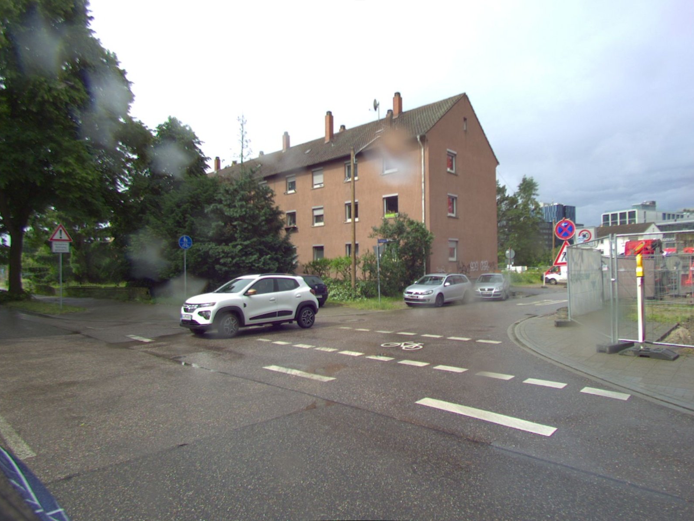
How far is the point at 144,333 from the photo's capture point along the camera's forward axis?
448 inches

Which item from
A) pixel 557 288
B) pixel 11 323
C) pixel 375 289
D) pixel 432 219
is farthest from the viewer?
pixel 557 288

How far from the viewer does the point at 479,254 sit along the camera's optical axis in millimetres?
29745

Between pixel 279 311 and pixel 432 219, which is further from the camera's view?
pixel 432 219

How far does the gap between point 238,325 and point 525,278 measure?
41038mm

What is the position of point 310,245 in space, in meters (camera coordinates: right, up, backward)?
(-2.67, 1.13, -32.42)

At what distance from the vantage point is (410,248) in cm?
2297

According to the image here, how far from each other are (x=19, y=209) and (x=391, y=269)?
2103 cm

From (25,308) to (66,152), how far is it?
7.62 metres

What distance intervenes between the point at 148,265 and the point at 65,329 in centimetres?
1118

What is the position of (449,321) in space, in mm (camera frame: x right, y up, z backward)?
(2979, -1712, -12465)

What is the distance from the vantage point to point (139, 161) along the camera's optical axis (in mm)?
29122

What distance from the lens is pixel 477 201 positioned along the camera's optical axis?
2967 cm

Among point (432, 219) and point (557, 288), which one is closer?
point (432, 219)

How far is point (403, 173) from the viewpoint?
2646cm

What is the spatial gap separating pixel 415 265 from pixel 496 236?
10447 mm

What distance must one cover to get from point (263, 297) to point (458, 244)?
62.5ft

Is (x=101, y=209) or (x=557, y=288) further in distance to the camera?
(x=557, y=288)

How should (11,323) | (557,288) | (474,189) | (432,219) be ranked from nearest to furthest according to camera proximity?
(11,323)
(432,219)
(474,189)
(557,288)

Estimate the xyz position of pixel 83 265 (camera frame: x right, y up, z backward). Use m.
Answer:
(-27.53, -0.55, -46.28)

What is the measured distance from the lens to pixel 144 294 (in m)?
21.5

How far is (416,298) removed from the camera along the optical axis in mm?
18890

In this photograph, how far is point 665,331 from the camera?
911 centimetres
